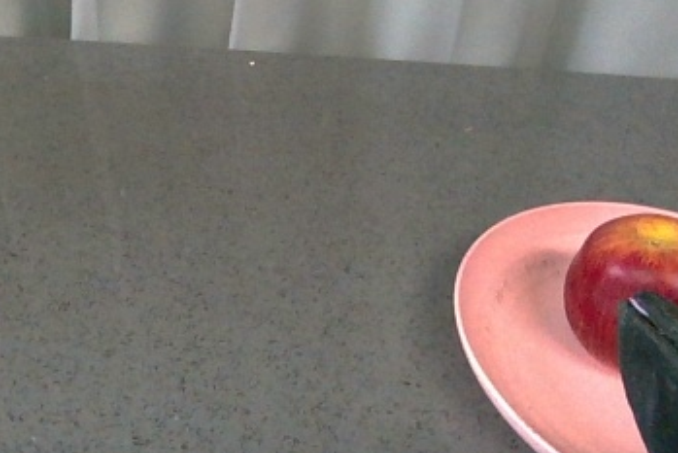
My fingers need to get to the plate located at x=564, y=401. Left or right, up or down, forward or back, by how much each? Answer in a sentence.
The arm brings its fingertips to the plate by translating the gripper 15.7 cm to the right, 22.8 cm down and 19.0 cm forward.
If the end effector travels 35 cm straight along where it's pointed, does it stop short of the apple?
No.
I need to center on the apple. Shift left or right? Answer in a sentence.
For alignment with the apple, the direction of travel is right.
